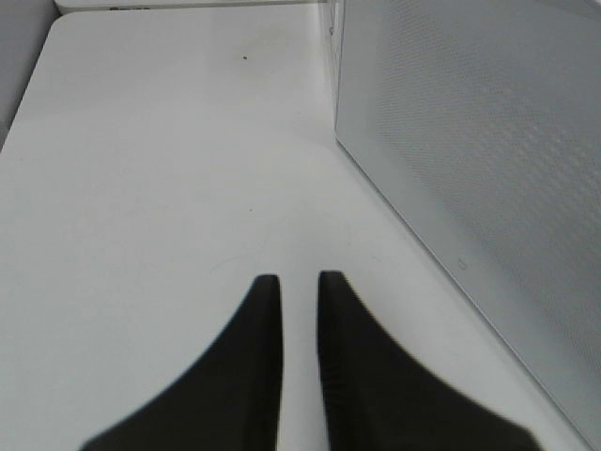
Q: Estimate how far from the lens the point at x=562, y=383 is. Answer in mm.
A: 308
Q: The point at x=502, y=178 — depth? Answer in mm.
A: 268
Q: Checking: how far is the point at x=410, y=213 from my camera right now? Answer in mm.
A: 392
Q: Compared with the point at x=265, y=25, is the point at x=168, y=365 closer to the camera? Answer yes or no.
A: yes
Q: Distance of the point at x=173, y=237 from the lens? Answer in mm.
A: 414
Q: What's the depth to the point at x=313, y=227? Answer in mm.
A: 415
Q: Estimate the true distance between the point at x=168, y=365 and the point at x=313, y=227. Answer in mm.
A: 162
